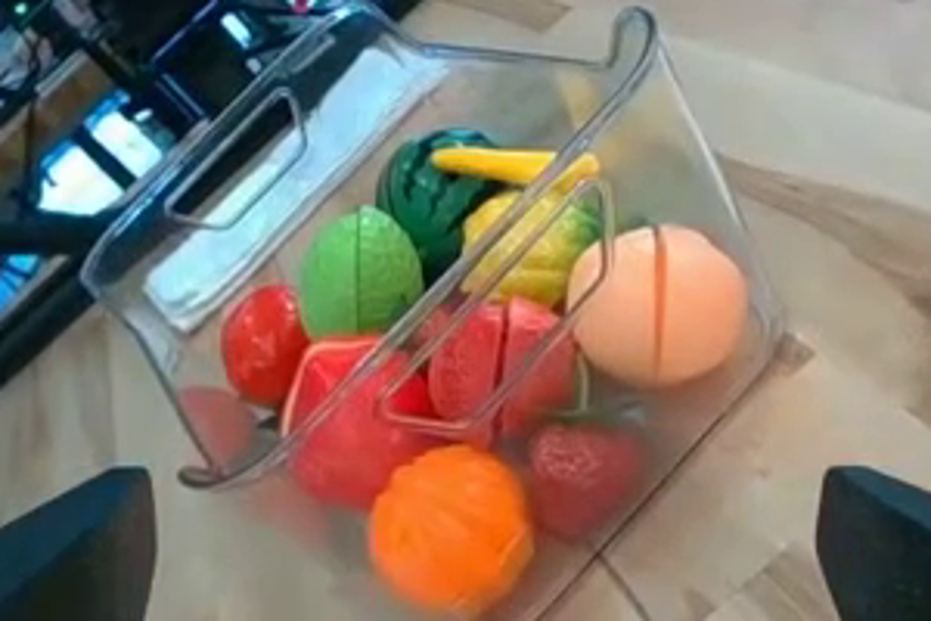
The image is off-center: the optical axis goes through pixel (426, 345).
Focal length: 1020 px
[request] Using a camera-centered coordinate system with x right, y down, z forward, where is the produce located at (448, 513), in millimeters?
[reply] (8, 48, 277)
